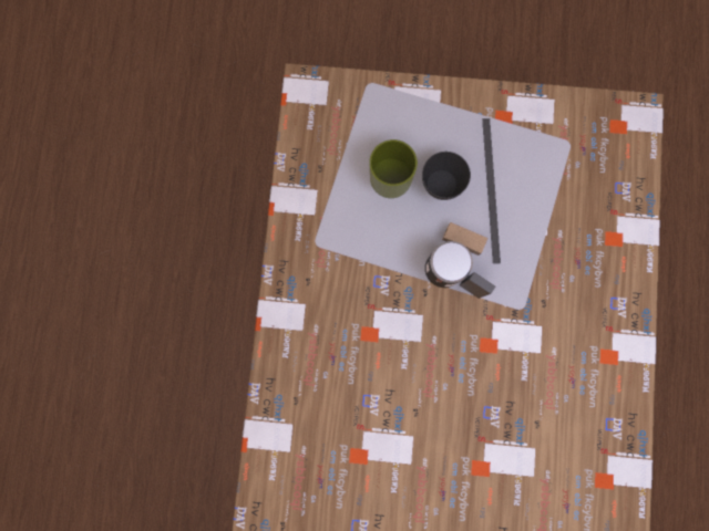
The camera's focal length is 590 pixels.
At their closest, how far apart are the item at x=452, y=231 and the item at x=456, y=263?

approx. 1.4 cm

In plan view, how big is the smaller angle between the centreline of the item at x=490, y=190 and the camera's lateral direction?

approx. 88 degrees

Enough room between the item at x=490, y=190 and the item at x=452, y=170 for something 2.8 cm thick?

yes

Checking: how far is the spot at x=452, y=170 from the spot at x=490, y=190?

approx. 8.4 cm

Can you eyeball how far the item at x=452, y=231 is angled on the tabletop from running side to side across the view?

approx. 24 degrees

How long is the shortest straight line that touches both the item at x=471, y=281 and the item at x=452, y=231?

approx. 5.3 cm

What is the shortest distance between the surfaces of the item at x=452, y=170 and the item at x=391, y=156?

approx. 1.2 cm

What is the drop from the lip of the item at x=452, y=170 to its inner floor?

approx. 6.9 cm

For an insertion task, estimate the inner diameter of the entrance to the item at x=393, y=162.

approx. 8.0 cm

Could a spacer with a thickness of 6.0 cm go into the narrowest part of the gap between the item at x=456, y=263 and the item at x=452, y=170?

yes

